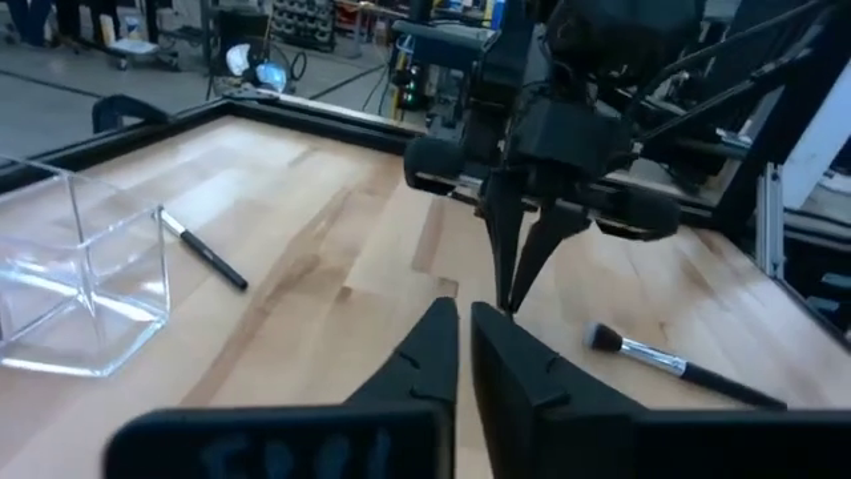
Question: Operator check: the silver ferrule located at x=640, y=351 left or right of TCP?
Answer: right

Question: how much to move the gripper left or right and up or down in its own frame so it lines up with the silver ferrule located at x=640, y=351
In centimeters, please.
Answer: right 14.5 centimeters, then down 12.8 centimeters

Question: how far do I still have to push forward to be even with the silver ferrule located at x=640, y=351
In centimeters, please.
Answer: 17.4 centimeters

